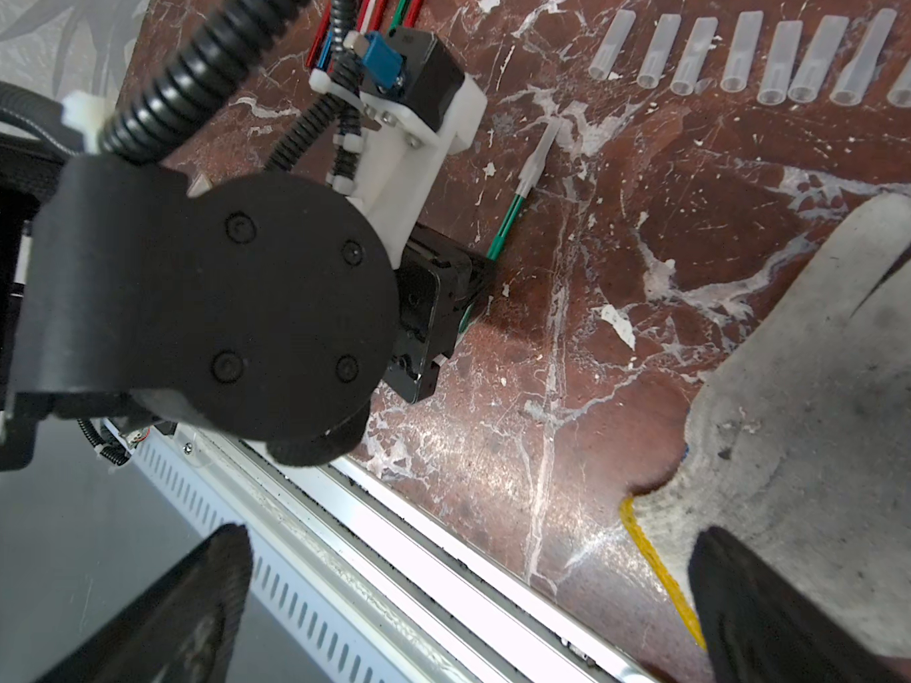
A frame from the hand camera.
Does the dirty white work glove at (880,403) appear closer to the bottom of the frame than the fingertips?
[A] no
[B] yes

A

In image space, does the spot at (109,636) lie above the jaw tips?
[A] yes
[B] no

B

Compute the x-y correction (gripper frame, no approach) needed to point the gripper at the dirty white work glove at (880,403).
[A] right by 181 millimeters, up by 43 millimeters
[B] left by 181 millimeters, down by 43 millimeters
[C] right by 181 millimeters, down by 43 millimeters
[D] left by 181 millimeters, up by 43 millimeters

C

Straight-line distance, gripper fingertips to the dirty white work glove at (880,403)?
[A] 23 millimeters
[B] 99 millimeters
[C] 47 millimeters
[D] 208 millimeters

D

